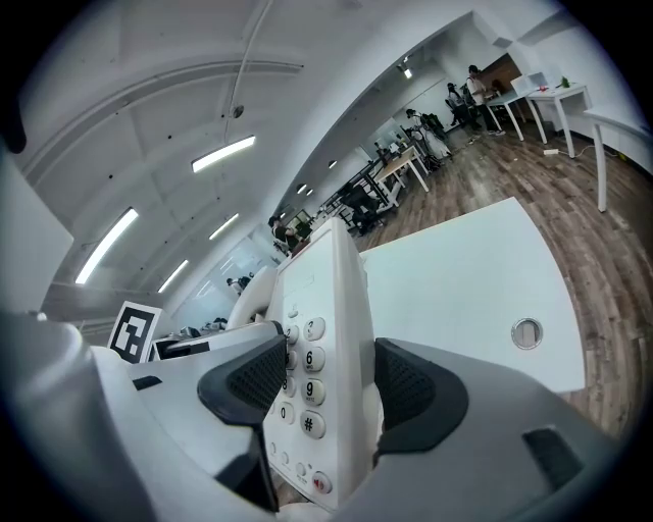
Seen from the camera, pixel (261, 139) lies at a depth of 3.0 m.
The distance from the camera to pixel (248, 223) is 5.3 m.
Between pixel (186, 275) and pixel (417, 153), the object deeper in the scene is pixel (186, 275).
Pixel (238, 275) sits 5.0 m from the camera.
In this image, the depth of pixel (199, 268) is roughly 4.3 m.
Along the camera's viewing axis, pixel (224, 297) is 4.7 m out.
